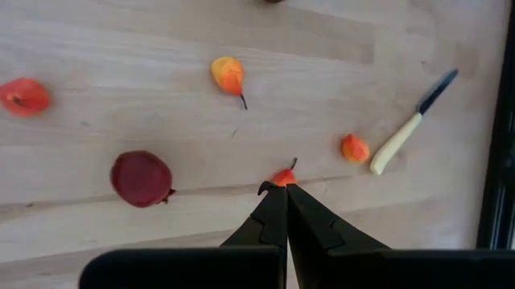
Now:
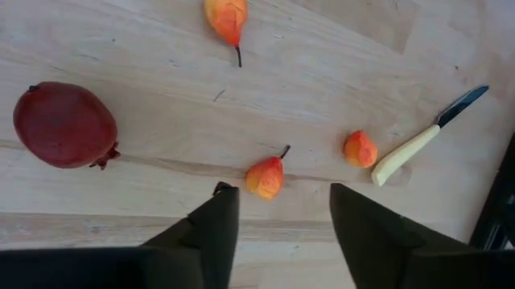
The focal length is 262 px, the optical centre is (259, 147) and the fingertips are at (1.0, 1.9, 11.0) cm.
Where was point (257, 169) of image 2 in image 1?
[274, 181]
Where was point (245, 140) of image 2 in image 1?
[261, 161]
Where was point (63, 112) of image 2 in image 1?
[140, 170]
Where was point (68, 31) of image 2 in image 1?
[127, 114]
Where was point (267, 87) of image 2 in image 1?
[269, 118]
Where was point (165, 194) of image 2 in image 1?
[209, 214]
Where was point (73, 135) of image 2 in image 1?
[148, 183]
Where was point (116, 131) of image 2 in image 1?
[171, 175]
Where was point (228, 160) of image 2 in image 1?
[251, 179]
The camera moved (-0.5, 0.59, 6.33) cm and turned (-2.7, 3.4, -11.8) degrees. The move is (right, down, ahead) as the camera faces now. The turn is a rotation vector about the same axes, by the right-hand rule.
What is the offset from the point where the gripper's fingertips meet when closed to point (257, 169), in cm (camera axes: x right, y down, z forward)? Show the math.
Match in image 1: (274, 181)
Lens distortion: small
Corrected for the turn = (274, 181) rotated by (2.7, -3.4, 11.8) degrees = (253, 169)
Parallax in x = 253 - 257 = -4 px, too small to triangulate
Estimated depth ≈ 21.8 cm
Right of the camera = (x - centre x) * depth / focal length = (257 - 259) * 21.8 / 262 = -0.2 cm
Down from the camera = (y - centre y) * depth / focal length = (169 - 147) * 21.8 / 262 = 1.8 cm
From the fingertips = (right, down, depth) - fingertips = (-0.2, 1.8, 21.8) - (1.0, 1.9, 11.0) = (-1.2, -0.1, 10.8) cm
Between the fingers? no
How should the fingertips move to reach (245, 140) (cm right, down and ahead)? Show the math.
Match in image 1: (261, 161)
Lens distortion: small
Corrected for the turn = (261, 161) rotated by (2.7, -3.4, 11.8) degrees = (244, 147)
Parallax in y = 147 - 140 = 7 px, too small to triangulate
Estimated depth ≈ 21.8 cm
Right of the camera = (x - centre x) * depth / focal length = (245 - 259) * 21.8 / 262 = -1.2 cm
Down from the camera = (y - centre y) * depth / focal length = (140 - 147) * 21.8 / 262 = -0.6 cm
From the fingertips = (right, down, depth) - fingertips = (-1.2, -0.6, 21.8) - (1.0, 1.9, 11.0) = (-2.2, -2.5, 10.8) cm
Between the fingers? no
